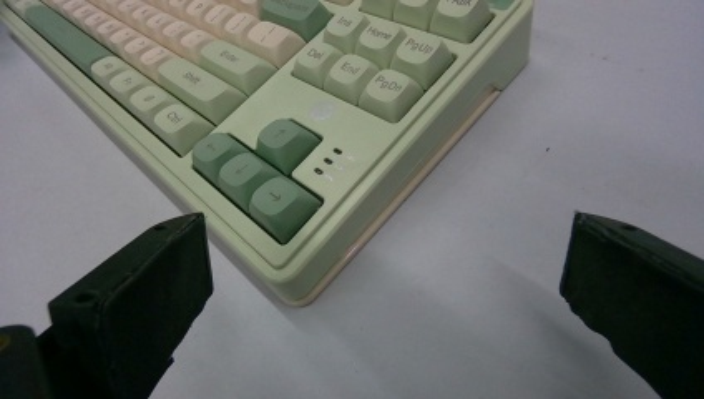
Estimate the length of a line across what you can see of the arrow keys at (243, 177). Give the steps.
True span ≈ 1.7 cm
Edges: (227, 195), (261, 159)
Apparent span = sqrt((261 - 227)^2 + (195 - 159)^2) = 50 px
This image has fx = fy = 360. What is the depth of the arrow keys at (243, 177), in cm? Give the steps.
Distance from the camera = focal length * true span / apparent span = 360 * 1.7 / 50 = 12.2 cm
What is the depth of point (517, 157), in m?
0.142
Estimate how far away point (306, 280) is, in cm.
11.4
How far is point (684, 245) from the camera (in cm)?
11.1
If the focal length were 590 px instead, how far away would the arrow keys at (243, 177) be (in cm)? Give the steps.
Distance from the camera = focal length * true span / apparent span = 590 * 1.7 / 50 = 20.1 cm
